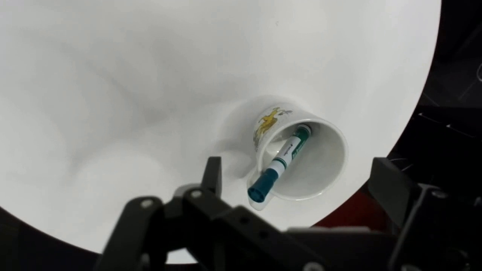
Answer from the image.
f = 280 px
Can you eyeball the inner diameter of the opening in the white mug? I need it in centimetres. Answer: 8.8
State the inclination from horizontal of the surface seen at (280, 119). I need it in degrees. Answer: 85
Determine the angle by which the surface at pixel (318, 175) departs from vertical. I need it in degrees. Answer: 12
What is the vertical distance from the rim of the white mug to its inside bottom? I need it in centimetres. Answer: 8.0
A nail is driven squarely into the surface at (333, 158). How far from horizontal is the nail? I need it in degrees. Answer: 14
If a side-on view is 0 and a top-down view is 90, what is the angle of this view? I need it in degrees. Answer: 67
